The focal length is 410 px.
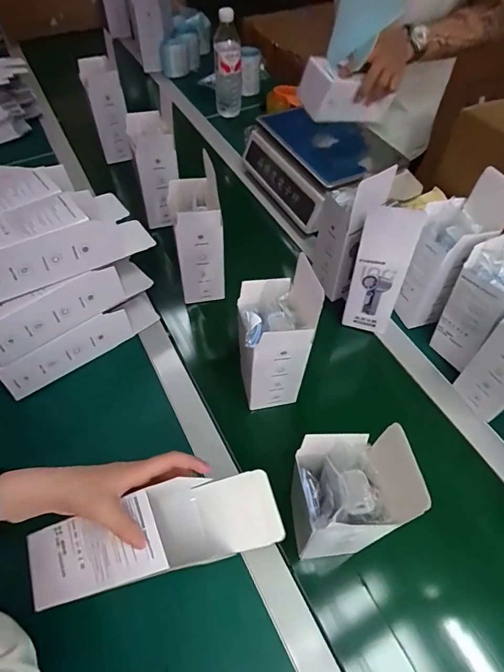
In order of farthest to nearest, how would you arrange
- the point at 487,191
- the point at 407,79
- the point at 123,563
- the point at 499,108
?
the point at 499,108 → the point at 407,79 → the point at 487,191 → the point at 123,563

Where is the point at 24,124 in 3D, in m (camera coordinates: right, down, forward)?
(-0.546, -0.508, 0.990)

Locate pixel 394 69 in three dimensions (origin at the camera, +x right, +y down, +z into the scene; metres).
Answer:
(0.246, -0.460, 0.710)

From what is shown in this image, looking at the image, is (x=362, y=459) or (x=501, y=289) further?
(x=501, y=289)

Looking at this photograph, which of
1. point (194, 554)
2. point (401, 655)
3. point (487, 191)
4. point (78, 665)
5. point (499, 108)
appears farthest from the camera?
point (401, 655)

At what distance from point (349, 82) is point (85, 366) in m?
0.634

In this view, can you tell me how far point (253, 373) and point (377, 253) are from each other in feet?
0.758

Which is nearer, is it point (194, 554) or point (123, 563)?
point (123, 563)

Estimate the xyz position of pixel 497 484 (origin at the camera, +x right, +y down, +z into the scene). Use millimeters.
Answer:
(359, 217, 602)

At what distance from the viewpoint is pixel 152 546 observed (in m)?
0.367

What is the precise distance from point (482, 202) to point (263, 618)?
0.600 metres

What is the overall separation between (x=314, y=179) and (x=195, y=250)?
35.6 cm

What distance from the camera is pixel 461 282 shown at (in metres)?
0.569

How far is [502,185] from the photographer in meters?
0.522

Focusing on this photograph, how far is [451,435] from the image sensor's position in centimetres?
67.6

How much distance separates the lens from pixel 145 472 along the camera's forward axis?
0.381 m

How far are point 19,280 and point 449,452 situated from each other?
0.691m

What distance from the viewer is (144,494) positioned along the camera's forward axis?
37.5 centimetres

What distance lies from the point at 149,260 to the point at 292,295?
484 millimetres

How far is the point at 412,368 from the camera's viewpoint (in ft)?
2.241

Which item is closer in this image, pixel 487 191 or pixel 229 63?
pixel 487 191

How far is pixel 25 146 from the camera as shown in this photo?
994 mm

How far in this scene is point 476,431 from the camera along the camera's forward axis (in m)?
0.612
